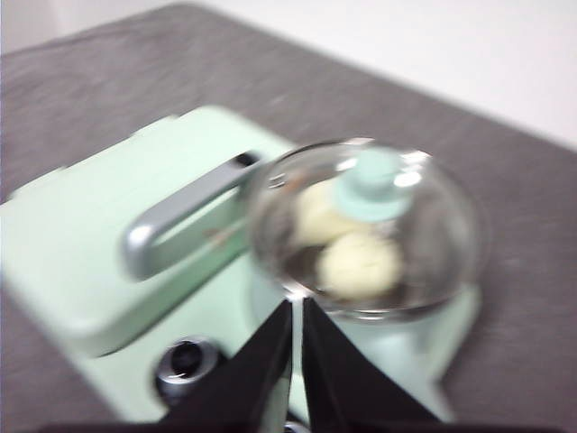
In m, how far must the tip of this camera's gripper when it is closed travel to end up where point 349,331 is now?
0.114

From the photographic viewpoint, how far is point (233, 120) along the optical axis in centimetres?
44.5

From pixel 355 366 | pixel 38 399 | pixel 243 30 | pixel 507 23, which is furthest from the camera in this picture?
pixel 243 30

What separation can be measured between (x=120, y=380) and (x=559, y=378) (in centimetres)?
35.1

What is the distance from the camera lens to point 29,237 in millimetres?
307

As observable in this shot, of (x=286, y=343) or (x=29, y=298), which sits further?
(x=29, y=298)

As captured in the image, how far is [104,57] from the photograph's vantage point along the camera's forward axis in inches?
28.42

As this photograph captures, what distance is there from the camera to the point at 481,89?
0.645m

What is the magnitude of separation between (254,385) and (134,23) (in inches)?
36.27

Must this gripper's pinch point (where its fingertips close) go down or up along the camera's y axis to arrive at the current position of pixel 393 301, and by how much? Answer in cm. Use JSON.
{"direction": "down", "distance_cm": 2.8}

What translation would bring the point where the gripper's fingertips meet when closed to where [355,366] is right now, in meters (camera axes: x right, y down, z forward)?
(0.011, 0.001, -0.041)

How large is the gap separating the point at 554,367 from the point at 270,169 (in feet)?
0.988

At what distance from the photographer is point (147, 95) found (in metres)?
0.640

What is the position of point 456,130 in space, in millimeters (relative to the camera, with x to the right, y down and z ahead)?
(243, -128, 616)

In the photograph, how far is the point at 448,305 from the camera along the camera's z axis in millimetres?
233

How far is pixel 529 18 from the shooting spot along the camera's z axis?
54.8cm

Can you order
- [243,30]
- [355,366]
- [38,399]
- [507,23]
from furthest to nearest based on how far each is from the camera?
[243,30], [507,23], [38,399], [355,366]

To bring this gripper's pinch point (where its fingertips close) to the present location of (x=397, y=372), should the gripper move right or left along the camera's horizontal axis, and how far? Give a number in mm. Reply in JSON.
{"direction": "right", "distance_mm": 54}

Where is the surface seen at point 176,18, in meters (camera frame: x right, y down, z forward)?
(-0.253, -0.417, 0.866)

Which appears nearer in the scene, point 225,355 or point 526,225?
point 225,355

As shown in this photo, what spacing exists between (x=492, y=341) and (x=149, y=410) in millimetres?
293

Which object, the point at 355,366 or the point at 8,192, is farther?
the point at 8,192

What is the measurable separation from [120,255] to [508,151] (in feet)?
1.742

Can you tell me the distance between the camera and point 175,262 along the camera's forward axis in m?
0.299

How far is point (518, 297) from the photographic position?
406mm

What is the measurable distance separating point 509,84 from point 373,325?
0.546 meters

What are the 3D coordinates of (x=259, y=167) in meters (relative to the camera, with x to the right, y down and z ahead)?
(-0.030, -0.039, 0.330)
